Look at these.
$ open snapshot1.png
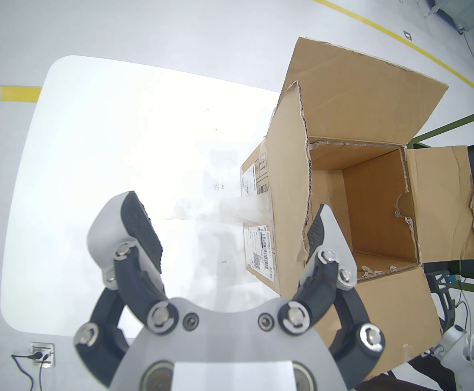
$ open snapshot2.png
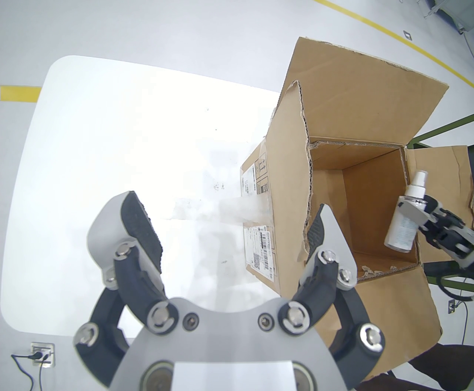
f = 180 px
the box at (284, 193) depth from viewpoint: 7.9 inches
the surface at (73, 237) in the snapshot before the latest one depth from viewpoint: 12.8 inches
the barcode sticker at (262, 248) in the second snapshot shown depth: 11.3 inches
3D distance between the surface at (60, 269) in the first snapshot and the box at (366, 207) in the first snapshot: 26.6 inches
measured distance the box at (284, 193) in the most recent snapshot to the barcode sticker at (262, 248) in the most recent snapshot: 4.9 inches
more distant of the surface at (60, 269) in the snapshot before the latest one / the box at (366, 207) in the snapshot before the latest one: the box at (366, 207) in the snapshot before the latest one
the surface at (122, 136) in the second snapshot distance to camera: 14.6 inches
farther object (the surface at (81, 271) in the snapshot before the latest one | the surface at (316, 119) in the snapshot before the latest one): the surface at (81, 271) in the snapshot before the latest one
